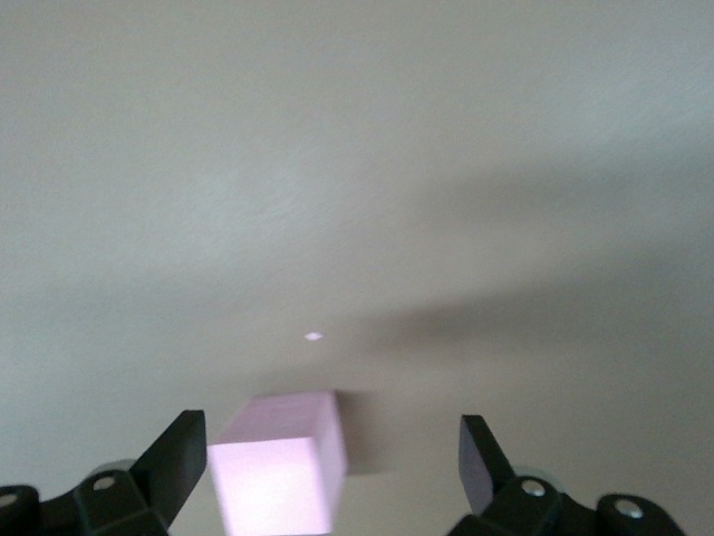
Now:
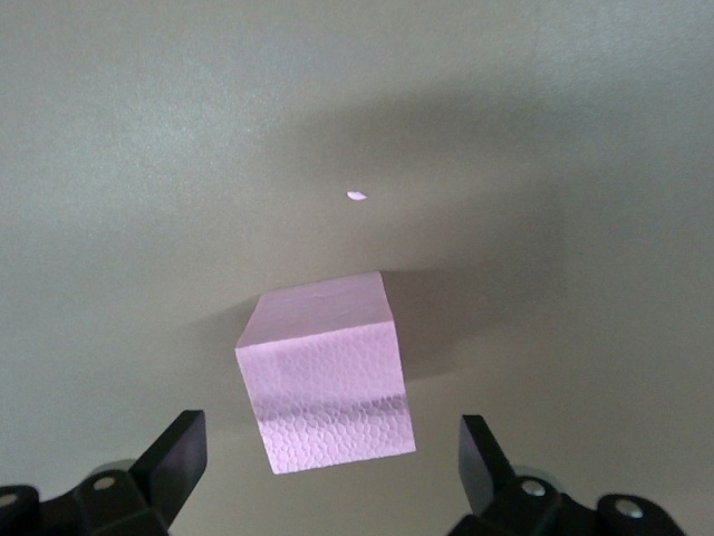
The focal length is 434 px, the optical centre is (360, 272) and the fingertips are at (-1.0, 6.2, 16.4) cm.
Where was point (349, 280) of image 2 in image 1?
[306, 396]
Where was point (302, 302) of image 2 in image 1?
[267, 411]
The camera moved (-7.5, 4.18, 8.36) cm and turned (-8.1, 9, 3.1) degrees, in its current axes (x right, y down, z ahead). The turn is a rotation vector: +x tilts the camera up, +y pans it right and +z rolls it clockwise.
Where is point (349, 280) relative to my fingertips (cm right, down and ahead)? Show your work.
In image 1: (306, 396)
Lens distortion: small
Corrected for the turn = (306, 396) rotated by (8.1, -9, -3.1) degrees = (243, 339)
Disparity in x = 243 - 349 = -106 px
Pixels from centre = 243 - 360 = -117 px
Depth = (focal length * move right - pixels from centre * move ahead) / disparity = (434 * (-7.5) - (-117) * 8.36) / (-106) = (-3255 - (-978.12)) / (-106) = -2276.88 / (-106) = 21.5 cm
Right of the camera = (x - centre x) * depth / focal length = (349 - 360) * 21.5 / 434 = -0.5 cm
Down from the camera = (y - centre y) * depth / focal length = (280 - 272) * 21.5 / 434 = 0.4 cm
Offset = (right, down, depth) - fingertips = (-0.5, 0.4, 21.5) - (-1.0, 6.2, 16.4) = (0.5, -5.8, 5.1) cm
Is that point where the fingertips would close? no
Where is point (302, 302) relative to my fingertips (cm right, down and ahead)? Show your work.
In image 1: (267, 411)
Lens distortion: small
Corrected for the turn = (267, 411) rotated by (8.1, -9, -3.1) degrees = (204, 357)
Disparity in x = 204 - 302 = -98 px
Pixels from centre = 204 - 360 = -156 px
Depth = (focal length * move right - pixels from centre * move ahead) / disparity = (434 * (-7.5) - (-156) * 8.36) / (-98) = (-3255 - (-1304.16)) / (-98) = -1950.84 / (-98) = 19.9 cm
Right of the camera = (x - centre x) * depth / focal length = (302 - 360) * 19.9 / 434 = -2.7 cm
Down from the camera = (y - centre y) * depth / focal length = (302 - 272) * 19.9 / 434 = 1.4 cm
Offset = (right, down, depth) - fingertips = (-2.7, 1.4, 19.9) - (-1.0, 6.2, 16.4) = (-1.7, -4.8, 3.5) cm
Is that point where the fingertips would close? no
